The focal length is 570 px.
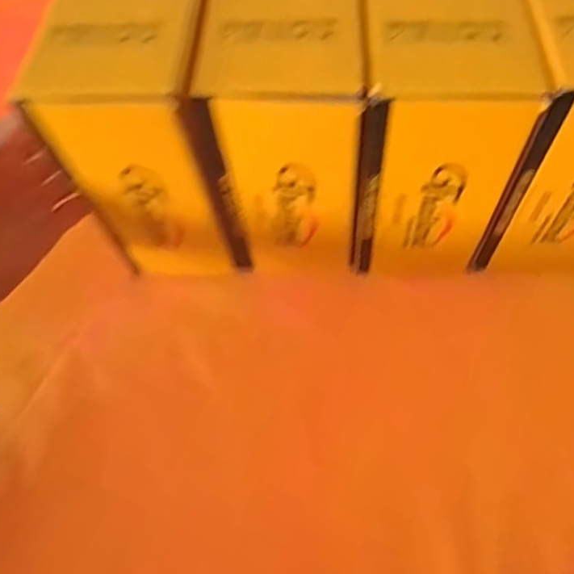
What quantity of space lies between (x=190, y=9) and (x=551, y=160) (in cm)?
20.3

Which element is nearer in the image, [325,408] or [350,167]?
[350,167]

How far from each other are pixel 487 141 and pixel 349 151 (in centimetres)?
6.7

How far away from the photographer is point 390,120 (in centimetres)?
25.2

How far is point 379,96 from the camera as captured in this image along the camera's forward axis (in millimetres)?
242

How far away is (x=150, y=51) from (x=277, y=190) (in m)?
0.102

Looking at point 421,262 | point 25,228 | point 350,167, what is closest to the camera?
point 350,167

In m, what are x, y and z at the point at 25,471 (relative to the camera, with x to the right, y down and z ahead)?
(-0.158, 0.105, 0.373)

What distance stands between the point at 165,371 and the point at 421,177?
8.21 inches

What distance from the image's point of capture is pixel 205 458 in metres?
0.377

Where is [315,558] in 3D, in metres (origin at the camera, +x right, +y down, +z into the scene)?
(0.016, 0.144, 0.349)

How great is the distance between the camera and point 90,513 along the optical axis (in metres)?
0.367

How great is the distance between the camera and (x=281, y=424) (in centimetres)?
38.2

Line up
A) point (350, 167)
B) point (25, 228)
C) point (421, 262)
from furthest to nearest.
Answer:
point (421, 262) → point (25, 228) → point (350, 167)

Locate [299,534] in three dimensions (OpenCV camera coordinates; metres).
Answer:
(0.007, 0.134, 0.356)

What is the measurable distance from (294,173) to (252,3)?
0.092 m

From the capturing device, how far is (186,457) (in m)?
0.377

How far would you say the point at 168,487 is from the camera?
1.223 feet

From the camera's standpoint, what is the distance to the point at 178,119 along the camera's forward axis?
0.843 ft

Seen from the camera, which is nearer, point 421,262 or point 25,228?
point 25,228

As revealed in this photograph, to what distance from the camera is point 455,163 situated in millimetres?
286

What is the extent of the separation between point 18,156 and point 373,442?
0.279 meters

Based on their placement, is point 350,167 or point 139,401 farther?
point 139,401
